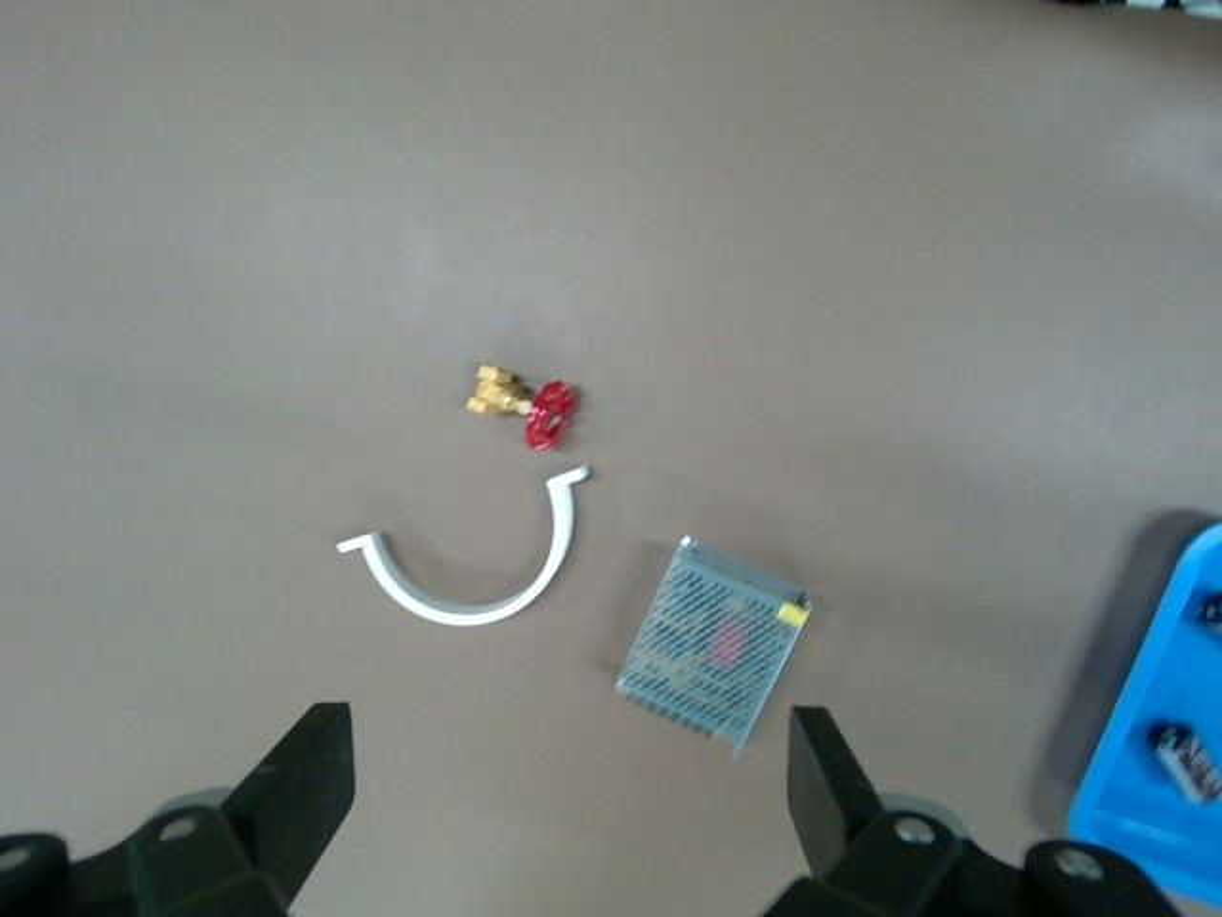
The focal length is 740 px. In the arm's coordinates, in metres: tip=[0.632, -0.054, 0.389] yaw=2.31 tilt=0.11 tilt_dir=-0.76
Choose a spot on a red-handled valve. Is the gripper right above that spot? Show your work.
Red-handled valve: at (499, 396)
Going straight down, the gripper lands at: (661, 498)
Error right in the picture ≈ -0.115 m
Error up in the picture ≈ 0.078 m
Picture right, in the arm's axes = (cos(yaw), sin(yaw)) = (cos(2.31), sin(2.31)) = (-0.674, 0.739)
Picture up, in the arm's axes = (-sin(yaw), cos(yaw)) = (-0.739, -0.674)
Move = error right · picture right + error up · picture up = -0.115 · (-0.674, 0.739) + 0.078 · (-0.739, -0.674) = (0.020, -0.138) m
Target = tip + move = (0.632, -0.054) + (0.020, -0.138) = (0.652, -0.192) m
Distance to move = √(0.020² + (-0.138)²) = 0.139 m
Lined up (within 0.02 m)? 0.139 ≥ 0.02, so no
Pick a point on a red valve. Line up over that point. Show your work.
Red valve: at (554, 405)
Going straight down, the gripper lands at: (661, 498)
Error right in the picture ≈ -0.071 m
Error up in the picture ≈ 0.070 m
Picture right, in the arm's axes = (cos(yaw), sin(yaw)) = (cos(2.31), sin(2.31)) = (-0.674, 0.739)
Picture up, in the arm's axes = (-sin(yaw), cos(yaw)) = (-0.739, -0.674)
Move = error right · picture right + error up · picture up = -0.071 · (-0.674, 0.739) + 0.070 · (-0.739, -0.674) = (-0.004, -0.100) m
Target = tip + move = (0.632, -0.054) + (-0.004, -0.100) = (0.628, -0.154) m
Distance to move = √((-0.004)² + (-0.100)²) = 0.100 m
Lined up already (within 0.02 m)? 0.100 ≥ 0.02, so no
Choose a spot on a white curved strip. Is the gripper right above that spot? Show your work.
White curved strip: at (434, 610)
Going straight down, the gripper lands at: (661, 498)
Error right in the picture ≈ -0.174 m
Error up in the picture ≈ -0.085 m
Picture right, in the arm's axes = (cos(yaw), sin(yaw)) = (cos(2.31), sin(2.31)) = (-0.674, 0.739)
Picture up, in the arm's axes = (-sin(yaw), cos(yaw)) = (-0.739, -0.674)
Move = error right · picture right + error up · picture up = -0.174 · (-0.674, 0.739) + (-0.085) · (-0.739, -0.674) = (0.180, -0.071) m
Target = tip + move = (0.632, -0.054) + (0.180, -0.071) = (0.812, -0.125) m
Distance to move = √(0.180² + (-0.071)²) = 0.193 m
Lined up (within 0.02 m)? 0.193 ≥ 0.02, so no
